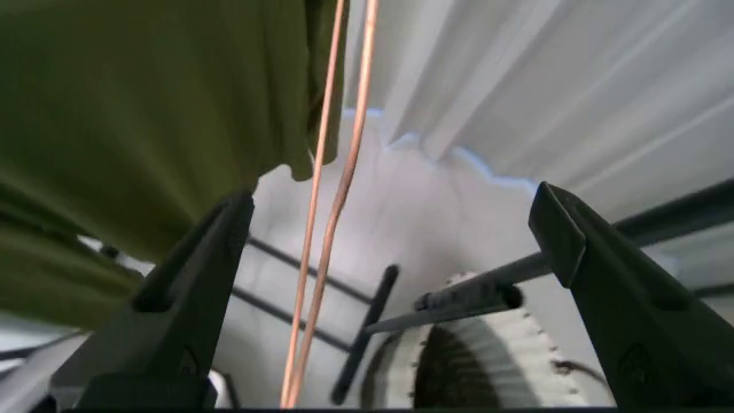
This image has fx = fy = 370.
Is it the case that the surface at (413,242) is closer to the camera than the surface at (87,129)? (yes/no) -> No
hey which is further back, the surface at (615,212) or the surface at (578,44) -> The surface at (615,212)
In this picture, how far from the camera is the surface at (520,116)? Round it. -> Roughly 103 cm
